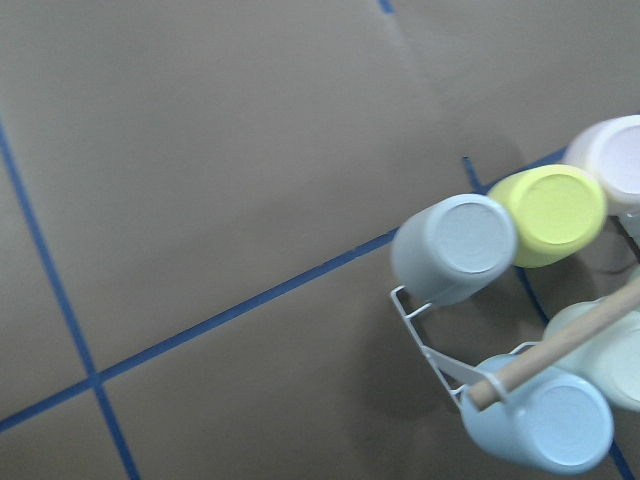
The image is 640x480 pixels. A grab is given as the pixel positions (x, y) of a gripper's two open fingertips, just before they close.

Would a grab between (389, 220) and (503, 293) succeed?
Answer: Yes

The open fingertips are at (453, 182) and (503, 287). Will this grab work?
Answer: Yes

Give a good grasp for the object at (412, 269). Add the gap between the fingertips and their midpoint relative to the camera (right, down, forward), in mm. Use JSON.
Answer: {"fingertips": [[466, 183], [510, 283]], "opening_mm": 74, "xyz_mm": [114, -7, 315]}

